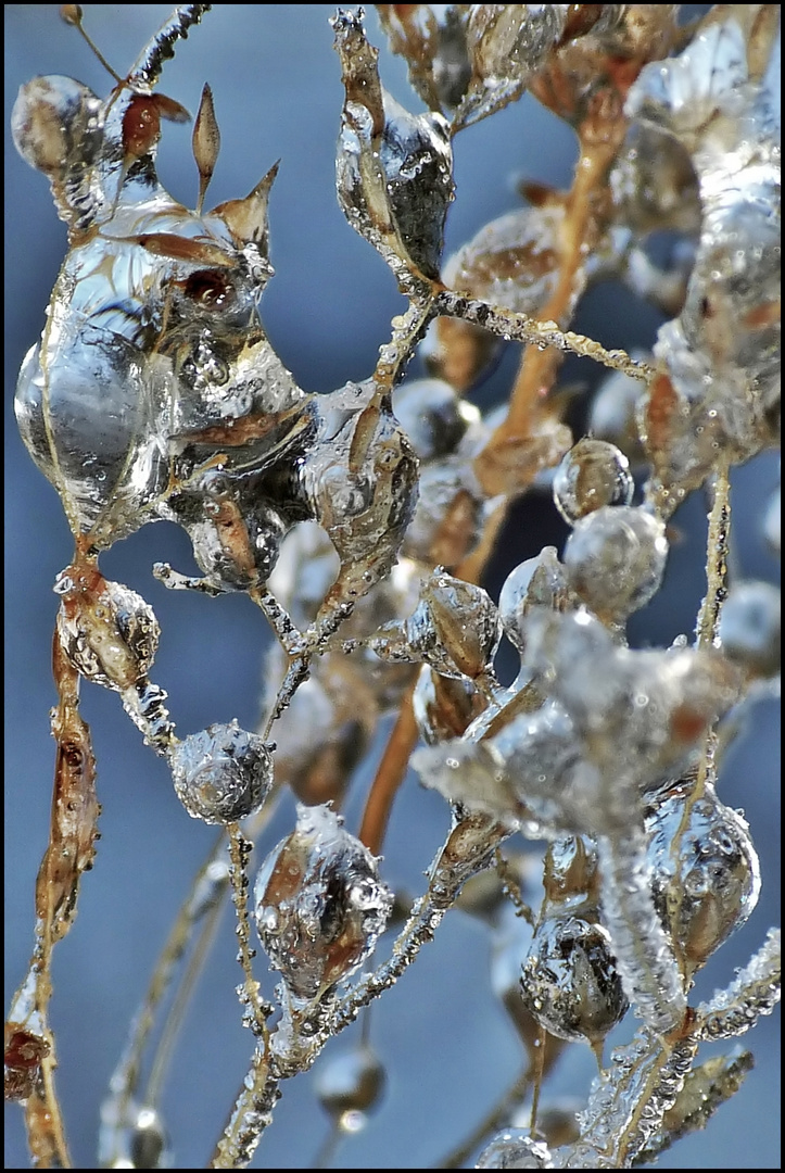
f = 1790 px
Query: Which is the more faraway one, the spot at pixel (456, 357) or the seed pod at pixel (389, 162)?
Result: the spot at pixel (456, 357)
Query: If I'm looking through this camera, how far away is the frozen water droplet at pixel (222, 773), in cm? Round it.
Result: 9 cm
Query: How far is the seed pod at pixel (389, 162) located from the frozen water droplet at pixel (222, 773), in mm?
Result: 32 mm
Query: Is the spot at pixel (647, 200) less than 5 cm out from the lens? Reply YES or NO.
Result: NO
